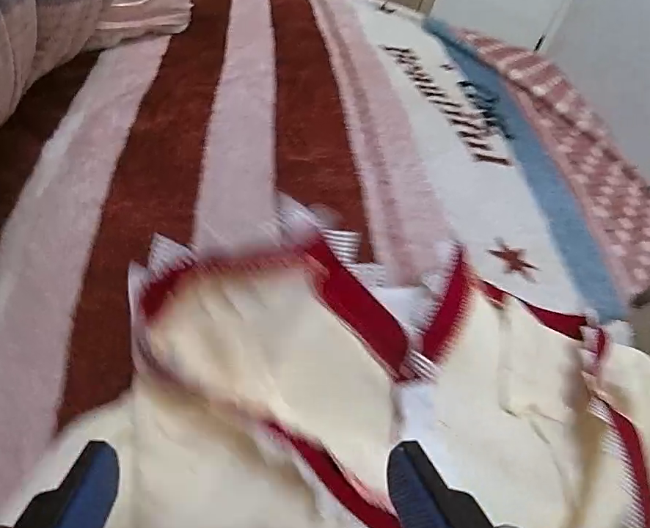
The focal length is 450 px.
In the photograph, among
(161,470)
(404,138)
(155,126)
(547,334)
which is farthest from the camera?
(404,138)

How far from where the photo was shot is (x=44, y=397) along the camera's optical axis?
0.21 m

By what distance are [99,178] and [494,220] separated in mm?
348

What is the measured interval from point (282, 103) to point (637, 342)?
0.40 m

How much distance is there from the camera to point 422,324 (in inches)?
10.60

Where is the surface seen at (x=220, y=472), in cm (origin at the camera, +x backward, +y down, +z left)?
(-19.8, 10.1, 4.9)

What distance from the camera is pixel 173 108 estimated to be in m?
0.40

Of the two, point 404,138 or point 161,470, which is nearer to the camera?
point 161,470

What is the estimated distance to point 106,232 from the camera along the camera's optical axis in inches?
11.45

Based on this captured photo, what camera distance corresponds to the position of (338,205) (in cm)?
35.8

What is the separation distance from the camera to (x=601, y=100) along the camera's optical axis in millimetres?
1870

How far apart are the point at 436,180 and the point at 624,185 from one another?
1.295 ft

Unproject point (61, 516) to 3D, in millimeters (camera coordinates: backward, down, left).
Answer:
(-66, 48, 50)

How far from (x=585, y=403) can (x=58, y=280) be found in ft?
1.24

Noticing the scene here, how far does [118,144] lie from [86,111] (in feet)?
0.23

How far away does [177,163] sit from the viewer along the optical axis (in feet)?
1.14

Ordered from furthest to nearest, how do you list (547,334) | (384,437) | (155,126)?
(155,126), (547,334), (384,437)

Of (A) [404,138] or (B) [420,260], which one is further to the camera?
(A) [404,138]

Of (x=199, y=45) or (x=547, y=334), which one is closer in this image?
(x=547, y=334)

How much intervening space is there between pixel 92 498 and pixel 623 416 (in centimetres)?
33.7

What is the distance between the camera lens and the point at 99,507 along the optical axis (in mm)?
84

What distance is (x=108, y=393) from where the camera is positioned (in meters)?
0.22

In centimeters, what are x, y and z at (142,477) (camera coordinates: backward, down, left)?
(-18.1, 9.9, 8.4)
